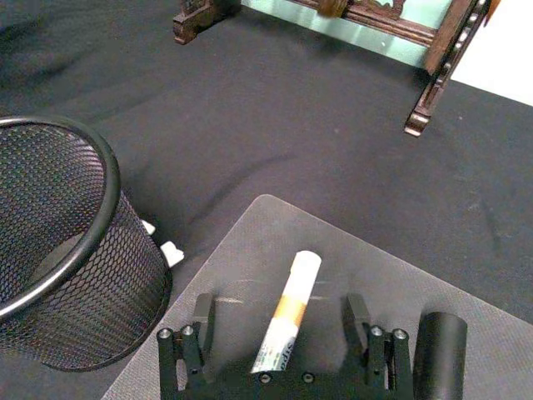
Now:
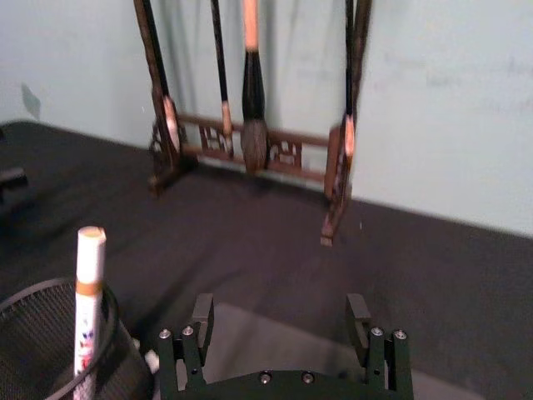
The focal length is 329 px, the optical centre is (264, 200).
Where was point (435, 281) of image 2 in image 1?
out of view
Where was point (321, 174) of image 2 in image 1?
[429, 30]
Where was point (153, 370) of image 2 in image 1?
[172, 265]
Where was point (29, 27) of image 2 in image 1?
out of view
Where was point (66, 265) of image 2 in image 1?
[63, 115]
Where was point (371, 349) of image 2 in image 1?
on the gripper
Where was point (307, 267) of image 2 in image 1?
[384, 163]
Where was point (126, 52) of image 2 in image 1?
out of view
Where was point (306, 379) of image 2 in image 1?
on the gripper
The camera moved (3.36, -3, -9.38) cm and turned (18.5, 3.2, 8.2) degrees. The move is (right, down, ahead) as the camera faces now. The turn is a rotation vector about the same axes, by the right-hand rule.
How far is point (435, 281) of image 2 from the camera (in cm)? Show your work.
Same point in image 1: out of view, so can't triangulate
Estimated depth: about 32.4 cm
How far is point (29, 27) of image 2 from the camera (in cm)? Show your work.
Same point in image 1: out of view, so can't triangulate
Estimated depth: about 56.6 cm
